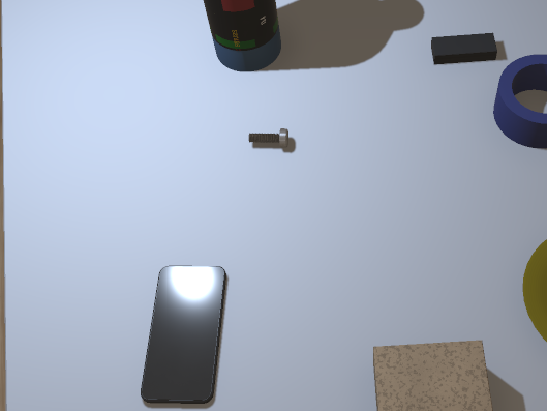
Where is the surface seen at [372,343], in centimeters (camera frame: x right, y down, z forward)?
(10.4, 14.5, 82.7)

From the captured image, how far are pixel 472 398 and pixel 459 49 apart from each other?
0.47 m

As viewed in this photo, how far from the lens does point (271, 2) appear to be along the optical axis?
977mm

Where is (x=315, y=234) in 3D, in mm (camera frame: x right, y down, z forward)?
(48, 33, 904)

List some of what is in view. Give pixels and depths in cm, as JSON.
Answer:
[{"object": "block", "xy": [463, 49], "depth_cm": 100.5}, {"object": "bolt", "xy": [271, 138], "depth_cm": 96.5}, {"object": "box", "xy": [433, 403], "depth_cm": 73.2}]

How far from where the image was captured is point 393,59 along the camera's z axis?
103.1cm

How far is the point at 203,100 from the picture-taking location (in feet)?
3.37

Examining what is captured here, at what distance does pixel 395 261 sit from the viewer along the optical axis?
0.88 m

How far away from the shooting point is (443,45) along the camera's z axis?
1.01 metres

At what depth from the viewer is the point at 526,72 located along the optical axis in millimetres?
952

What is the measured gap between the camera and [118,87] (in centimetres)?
105.2

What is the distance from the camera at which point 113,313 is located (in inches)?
34.62

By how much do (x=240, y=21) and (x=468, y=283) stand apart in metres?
0.41
